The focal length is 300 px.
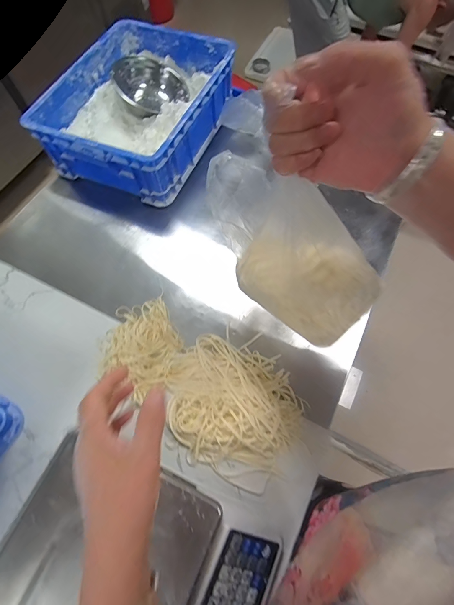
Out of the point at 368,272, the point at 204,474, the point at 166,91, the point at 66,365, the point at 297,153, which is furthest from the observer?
the point at 166,91

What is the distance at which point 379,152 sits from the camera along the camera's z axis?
0.698 feet

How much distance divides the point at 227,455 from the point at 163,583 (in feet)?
0.568

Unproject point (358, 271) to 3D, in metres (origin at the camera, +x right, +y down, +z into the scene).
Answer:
(0.143, -0.033, 0.328)

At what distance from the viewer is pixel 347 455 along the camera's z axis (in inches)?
47.39

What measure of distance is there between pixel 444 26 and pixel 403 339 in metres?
1.545

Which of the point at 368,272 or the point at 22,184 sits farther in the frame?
the point at 22,184

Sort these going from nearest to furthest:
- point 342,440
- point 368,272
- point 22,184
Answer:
point 368,272, point 342,440, point 22,184

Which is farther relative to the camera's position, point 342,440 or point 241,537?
point 342,440

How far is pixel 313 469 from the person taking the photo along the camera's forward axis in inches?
18.65

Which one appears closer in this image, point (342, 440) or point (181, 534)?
point (181, 534)

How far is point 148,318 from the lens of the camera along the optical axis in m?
0.568

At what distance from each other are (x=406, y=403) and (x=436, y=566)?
1.377 meters

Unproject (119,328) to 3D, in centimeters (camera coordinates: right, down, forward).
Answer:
(-19.3, 4.7, 54.5)

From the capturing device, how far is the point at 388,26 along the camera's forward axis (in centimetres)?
142.3

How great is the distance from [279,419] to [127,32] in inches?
39.50

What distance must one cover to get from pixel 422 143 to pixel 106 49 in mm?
889

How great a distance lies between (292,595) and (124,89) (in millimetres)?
991

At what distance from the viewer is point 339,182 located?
243 mm

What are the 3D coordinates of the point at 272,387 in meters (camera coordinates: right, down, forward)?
(0.077, 0.145, 0.517)

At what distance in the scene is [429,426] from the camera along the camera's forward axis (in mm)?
1333

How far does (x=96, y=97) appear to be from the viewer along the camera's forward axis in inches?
29.22

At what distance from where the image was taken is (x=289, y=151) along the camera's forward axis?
23.4cm
